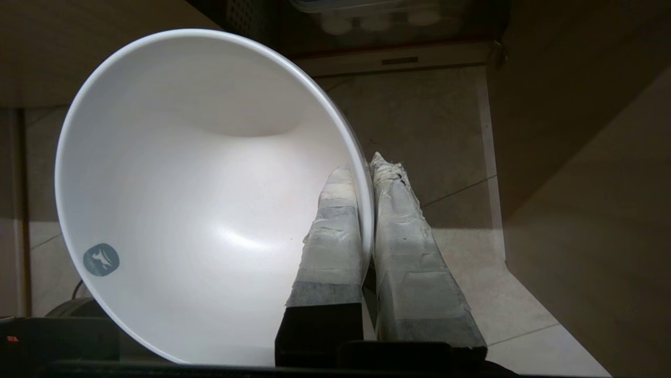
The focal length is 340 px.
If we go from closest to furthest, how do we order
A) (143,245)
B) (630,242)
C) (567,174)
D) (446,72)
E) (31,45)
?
(143,245) < (630,242) < (567,174) < (31,45) < (446,72)

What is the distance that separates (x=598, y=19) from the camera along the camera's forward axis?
0.278 m

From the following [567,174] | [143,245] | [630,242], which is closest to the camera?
[143,245]

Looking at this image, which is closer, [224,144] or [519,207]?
[224,144]

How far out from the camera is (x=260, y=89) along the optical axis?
13.7cm

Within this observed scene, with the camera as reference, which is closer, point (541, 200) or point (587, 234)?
point (587, 234)

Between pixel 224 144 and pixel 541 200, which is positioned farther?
pixel 541 200

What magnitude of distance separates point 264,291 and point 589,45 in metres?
0.337

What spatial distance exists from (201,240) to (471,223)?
676 mm

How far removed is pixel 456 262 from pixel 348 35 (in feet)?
1.707

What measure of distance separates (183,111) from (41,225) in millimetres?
1195

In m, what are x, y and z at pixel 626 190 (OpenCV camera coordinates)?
(0.231, 0.002, 0.267)

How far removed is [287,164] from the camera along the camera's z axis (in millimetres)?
160

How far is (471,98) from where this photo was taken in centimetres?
71.9

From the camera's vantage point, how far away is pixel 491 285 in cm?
73.2

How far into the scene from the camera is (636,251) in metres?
0.263

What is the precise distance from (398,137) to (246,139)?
2.090 ft

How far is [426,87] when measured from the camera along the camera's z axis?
741 mm

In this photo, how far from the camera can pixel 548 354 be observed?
2.314 feet

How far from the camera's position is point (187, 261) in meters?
0.158

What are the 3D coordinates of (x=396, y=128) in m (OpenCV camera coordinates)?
(0.134, -0.136, 0.764)

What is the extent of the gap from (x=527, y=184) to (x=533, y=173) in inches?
1.37

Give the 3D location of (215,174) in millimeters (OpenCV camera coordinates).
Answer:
(-59, -7, 165)
